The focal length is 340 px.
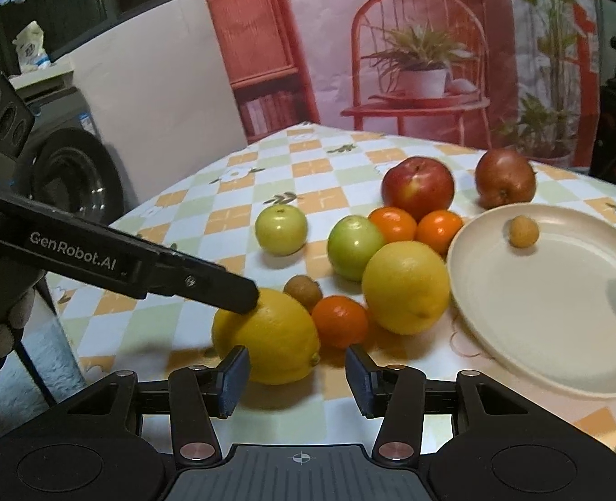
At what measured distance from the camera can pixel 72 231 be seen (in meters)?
0.094

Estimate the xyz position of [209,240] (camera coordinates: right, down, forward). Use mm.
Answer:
(-105, -11, 353)

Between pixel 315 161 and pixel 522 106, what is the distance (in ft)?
2.678

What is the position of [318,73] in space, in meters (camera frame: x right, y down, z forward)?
(0.029, -0.470, 0.808)

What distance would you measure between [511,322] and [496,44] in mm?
942

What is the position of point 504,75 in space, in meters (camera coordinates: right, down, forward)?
(0.586, -0.532, 0.786)

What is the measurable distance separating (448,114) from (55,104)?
129.7 cm

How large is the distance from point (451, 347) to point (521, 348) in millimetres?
46

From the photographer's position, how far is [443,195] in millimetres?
271

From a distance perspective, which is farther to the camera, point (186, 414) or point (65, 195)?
point (65, 195)

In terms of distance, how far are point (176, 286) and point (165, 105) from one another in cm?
122.2

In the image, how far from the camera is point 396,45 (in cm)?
76.0

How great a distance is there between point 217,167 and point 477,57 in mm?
789

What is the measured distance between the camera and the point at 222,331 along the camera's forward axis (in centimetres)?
16.9

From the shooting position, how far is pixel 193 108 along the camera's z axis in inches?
44.17

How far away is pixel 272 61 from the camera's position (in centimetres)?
78.2

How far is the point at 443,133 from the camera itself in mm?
904

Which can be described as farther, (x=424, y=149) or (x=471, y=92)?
(x=471, y=92)

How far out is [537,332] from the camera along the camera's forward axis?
0.177m

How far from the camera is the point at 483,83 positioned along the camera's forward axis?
0.808m

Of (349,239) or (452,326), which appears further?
(349,239)

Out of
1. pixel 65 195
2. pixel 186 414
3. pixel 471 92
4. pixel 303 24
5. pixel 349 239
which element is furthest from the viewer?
pixel 65 195

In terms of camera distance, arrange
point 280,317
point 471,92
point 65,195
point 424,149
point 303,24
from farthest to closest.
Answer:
point 65,195
point 471,92
point 303,24
point 424,149
point 280,317
